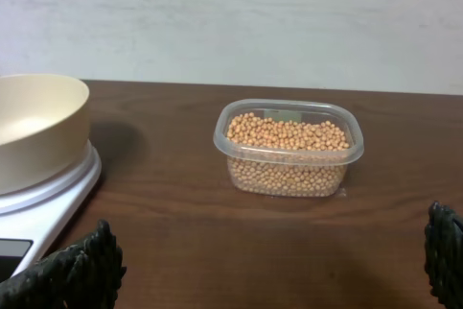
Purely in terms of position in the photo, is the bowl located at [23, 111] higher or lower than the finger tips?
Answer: Higher
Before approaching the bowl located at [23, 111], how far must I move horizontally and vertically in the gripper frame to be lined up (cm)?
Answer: Left 28.6 cm, down 5.6 cm
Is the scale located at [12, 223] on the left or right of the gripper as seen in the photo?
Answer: Left
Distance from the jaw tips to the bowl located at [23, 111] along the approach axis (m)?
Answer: About 0.271 m
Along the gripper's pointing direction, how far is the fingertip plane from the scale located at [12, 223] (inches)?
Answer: About 5.7 in
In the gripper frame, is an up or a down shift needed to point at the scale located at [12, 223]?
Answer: Down
